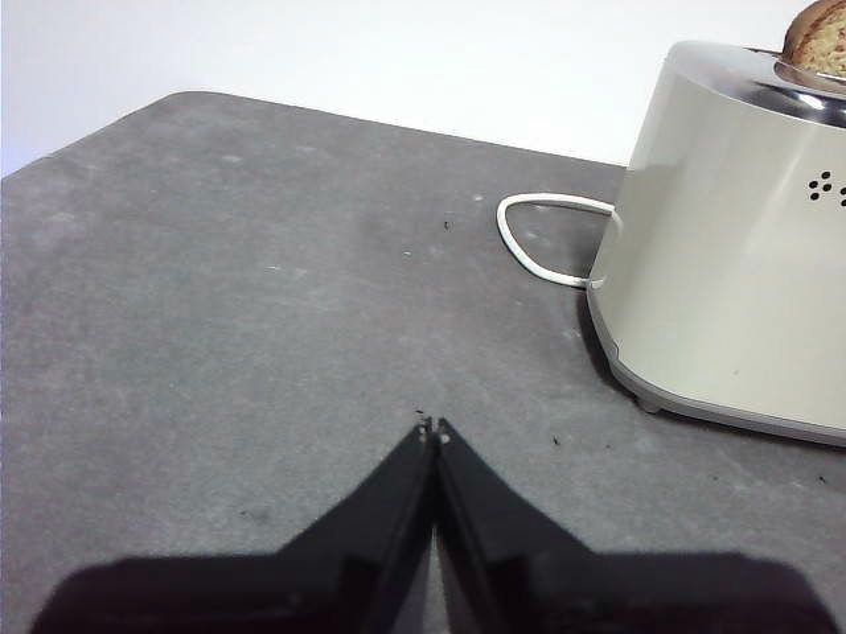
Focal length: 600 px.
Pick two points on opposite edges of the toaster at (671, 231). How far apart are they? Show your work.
Actual span ≈ 20.2 cm
Edges: (671, 48), (671, 411)
Apparent span = 411 - 48 = 363 px
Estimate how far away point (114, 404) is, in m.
0.29
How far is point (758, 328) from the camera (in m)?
0.29
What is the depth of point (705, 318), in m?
0.30
